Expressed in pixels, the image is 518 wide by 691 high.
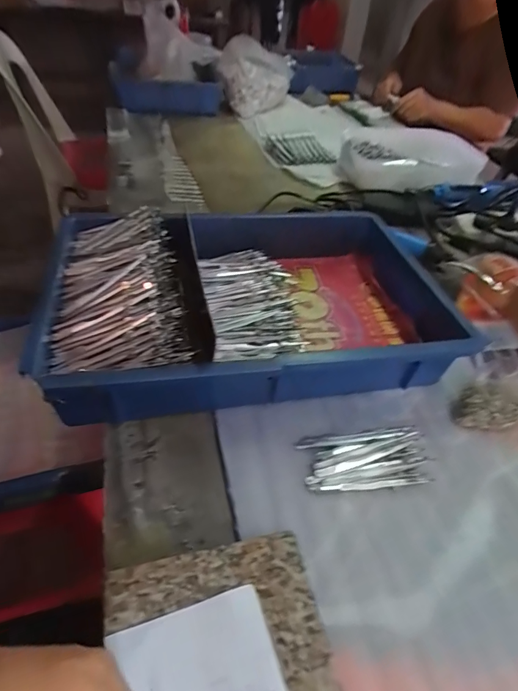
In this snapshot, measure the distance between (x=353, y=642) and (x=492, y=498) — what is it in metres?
0.183

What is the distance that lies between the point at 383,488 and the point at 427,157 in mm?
816

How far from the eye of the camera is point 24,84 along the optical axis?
5.240ft

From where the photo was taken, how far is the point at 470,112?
109.6 centimetres

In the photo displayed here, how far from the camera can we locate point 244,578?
0.270m

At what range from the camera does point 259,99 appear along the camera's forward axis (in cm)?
110.1

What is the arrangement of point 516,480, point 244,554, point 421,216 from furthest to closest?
point 421,216, point 516,480, point 244,554

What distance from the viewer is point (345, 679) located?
253mm

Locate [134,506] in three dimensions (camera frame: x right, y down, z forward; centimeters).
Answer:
(-10.2, 13.2, 32.7)

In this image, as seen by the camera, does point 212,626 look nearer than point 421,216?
Yes

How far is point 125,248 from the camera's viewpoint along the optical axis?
44.8 centimetres

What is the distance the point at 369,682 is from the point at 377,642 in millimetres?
24

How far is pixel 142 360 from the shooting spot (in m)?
0.343

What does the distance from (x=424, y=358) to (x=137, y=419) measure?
0.285 m

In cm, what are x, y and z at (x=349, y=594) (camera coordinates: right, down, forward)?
(6.7, 18.4, 29.5)

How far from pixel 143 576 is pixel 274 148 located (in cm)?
87.4

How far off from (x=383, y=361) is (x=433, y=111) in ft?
3.384

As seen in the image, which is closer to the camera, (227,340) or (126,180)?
(227,340)

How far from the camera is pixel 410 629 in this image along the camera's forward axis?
281 mm

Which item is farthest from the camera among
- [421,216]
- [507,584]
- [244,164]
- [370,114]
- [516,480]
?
[370,114]

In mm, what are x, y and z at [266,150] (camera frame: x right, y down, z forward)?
(16, -443, 903)

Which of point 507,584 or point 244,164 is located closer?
point 507,584

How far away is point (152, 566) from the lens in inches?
10.59
